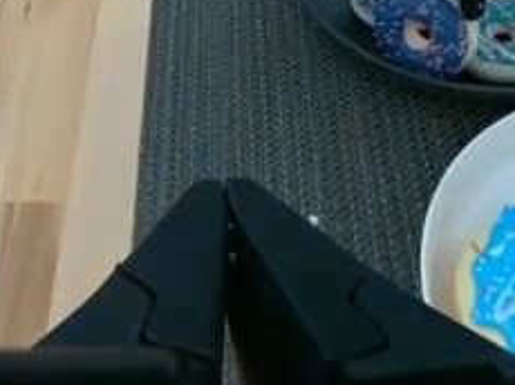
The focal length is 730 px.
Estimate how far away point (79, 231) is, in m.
0.333
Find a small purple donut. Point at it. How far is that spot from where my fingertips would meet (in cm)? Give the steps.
Where the fingertips would meet: at (229, 217), depth ~ 11.0 cm
Small purple donut: at (422, 30), depth ~ 34.1 cm
Forward = object depth - fingertip depth = 34.1 - 11.0 = 23.1 cm
Right of the fingertips ~ 11.2 cm
Down from the fingertips ~ -4.8 cm
Straight-line distance = sqrt(forward**2 + right**2 + down**2) = sqrt(23.1**2 + 11.2**2 + (-4.8)**2) = 26.1 cm
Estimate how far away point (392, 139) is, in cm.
34.2
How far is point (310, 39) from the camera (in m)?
0.391
